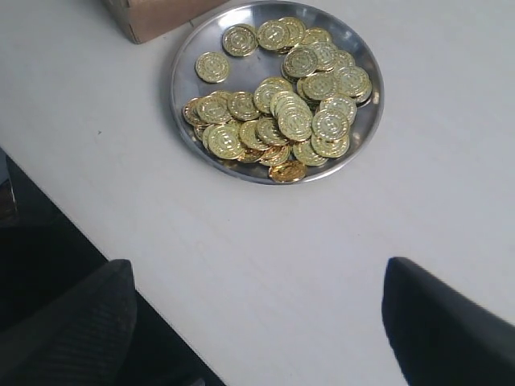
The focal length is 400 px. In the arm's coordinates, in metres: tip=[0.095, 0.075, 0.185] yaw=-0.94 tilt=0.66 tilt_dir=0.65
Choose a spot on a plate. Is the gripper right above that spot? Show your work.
Plate: pixel (181, 60)
Where the gripper would land: (255, 296)
Error right in the image ≈ -0.076 m
Error up in the image ≈ 0.224 m
Image right, in the arm's axes = (cos(yaw), sin(yaw)) = (cos(-0.94), sin(-0.94)) = (0.590, -0.808)
Image up, in the arm's axes = (-sin(yaw), cos(yaw)) = (0.808, 0.590)
Move = error right · image right + error up · image up = -0.076 · (0.590, -0.808) + 0.224 · (0.808, 0.590) = (0.136, 0.194) m
Goal = tip + move = (0.095, 0.075) + (0.136, 0.194) = (0.231, 0.269) m
Distance to move = √(0.136² + 0.194²) = 0.237 m
Lined up (within 0.02 m)? 0.237 ≥ 0.02, so no
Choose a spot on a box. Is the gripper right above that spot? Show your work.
Box: pixel (149, 16)
Where the gripper would land: (255, 296)
Error right in the image ≈ -0.107 m
Error up in the image ≈ 0.262 m
Image right, in the arm's axes = (cos(yaw), sin(yaw)) = (cos(-0.94), sin(-0.94)) = (0.590, -0.808)
Image up, in the arm's axes = (-sin(yaw), cos(yaw)) = (0.808, 0.590)
Move = error right · image right + error up · image up = -0.107 · (0.590, -0.808) + 0.262 · (0.808, 0.590) = (0.149, 0.241) m
Goal = tip + move = (0.095, 0.075) + (0.149, 0.241) = (0.244, 0.316) m
Distance to move = √(0.149² + 0.241²) = 0.283 m
Lined up (within 0.02 m)? 0.283 ≥ 0.02, so no
